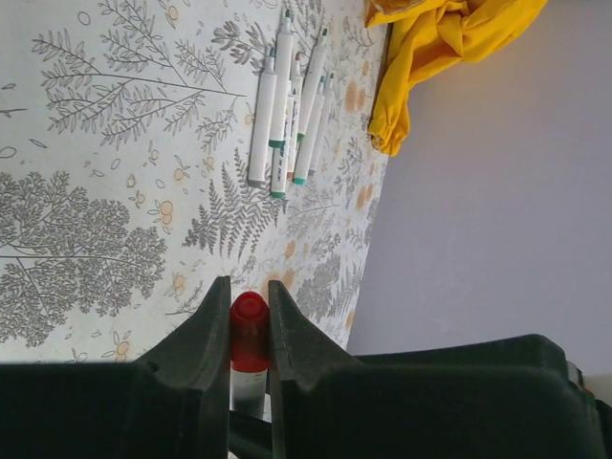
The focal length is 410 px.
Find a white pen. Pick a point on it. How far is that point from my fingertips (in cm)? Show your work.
Where the fingertips would meet: pixel (253, 285), depth ≈ 14.9 cm
White pen: pixel (258, 157), depth ≈ 34.3 cm
Forward = object depth - fingertip depth = 34.3 - 14.9 = 19.4 cm
Right of the fingertips ≈ 0.1 cm
Down from the fingertips ≈ -8.3 cm
Distance = √(forward² + right² + down²) = √(19.4² + 0.1² + (-8.3)²) = 21.1 cm
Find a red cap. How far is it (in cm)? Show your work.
Location: (250, 308)
Edge pixels: (250, 292), (250, 372)
Apparent size = 372 - 292 = 80 px
Real size ≈ 2.5 cm
Depth = focal length · real size / apparent size = 410 · 2.5 / 80 = 12.8 cm
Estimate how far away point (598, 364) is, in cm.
62.7
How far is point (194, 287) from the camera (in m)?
0.321
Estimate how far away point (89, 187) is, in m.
0.219
